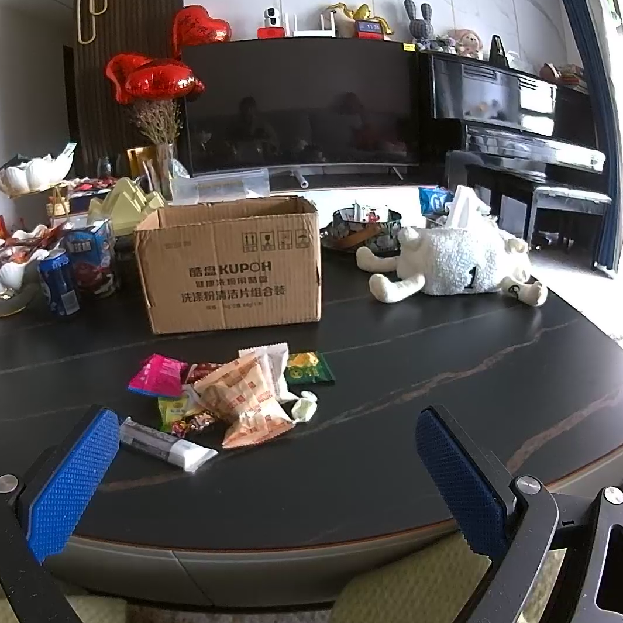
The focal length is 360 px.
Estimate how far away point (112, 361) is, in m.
0.442
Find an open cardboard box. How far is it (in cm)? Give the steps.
Location: (230, 271)
Opposite edges: (137, 272), (320, 257)
Size in pixels = √((320 − 137)² + (272 − 257)²) = 184 px
Physical size ≈ 23.3 cm
Depth = focal length × physical size / size in pixels = 360 × 23.3 / 184 = 45.6 cm
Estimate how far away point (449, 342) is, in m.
0.427
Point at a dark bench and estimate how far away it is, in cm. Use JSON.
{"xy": [560, 198], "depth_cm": 135.0}
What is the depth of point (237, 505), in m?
0.256
